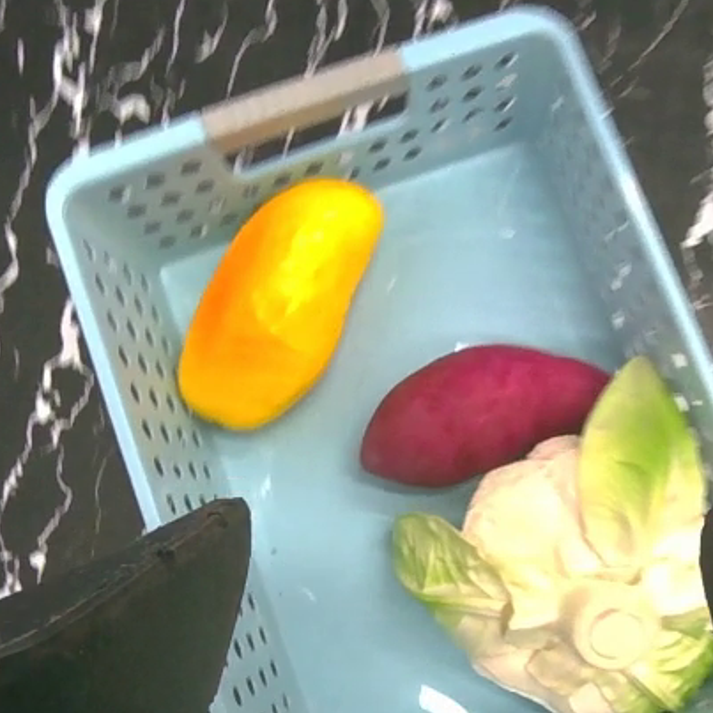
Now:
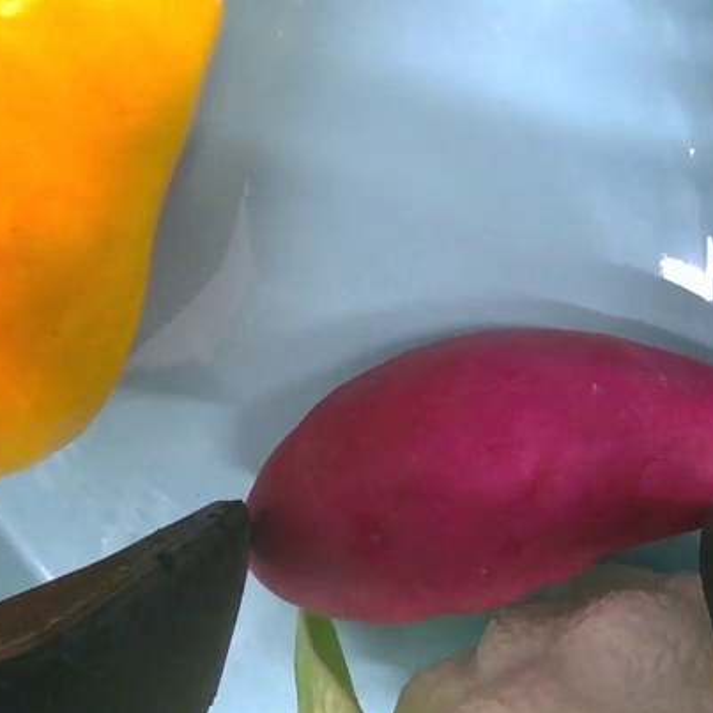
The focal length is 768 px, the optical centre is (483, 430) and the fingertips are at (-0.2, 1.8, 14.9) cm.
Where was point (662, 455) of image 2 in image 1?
[555, 391]
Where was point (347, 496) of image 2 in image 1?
[414, 419]
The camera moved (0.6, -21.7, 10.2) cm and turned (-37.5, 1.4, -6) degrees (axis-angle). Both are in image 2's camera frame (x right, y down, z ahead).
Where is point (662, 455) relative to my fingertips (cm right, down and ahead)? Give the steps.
Match in image 1: (555, 391)
Lens distortion: small
Without the rotation = (555, 391) rotated by (37.5, -1.4, 6) degrees = (592, -211)
Shift in y = -211 - 455 = -666 px
Pixels from centre = -211 - 430 = -641 px
Depth = (focal length * move down - pixels from centre * move ahead) / shift = (768 * (-21.7) - (-641) * 10.2) / (-666) = (-16665.6 - (-6538.2)) / (-666) = -10127.4 / (-666) = 15.2 cm
Right of the camera = (x - centre x) * depth / focal length = (662 - 483) * 15.2 / 768 = 3.5 cm
Down from the camera = (y - centre y) * depth / focal length = (455 - 430) * 15.2 / 768 = 0.5 cm
Offset = (right, down, depth) - fingertips = (3.5, 0.5, 15.2) - (-0.2, 1.8, 14.9) = (3.7, -1.3, 0.3) cm
Between the fingers? maybe
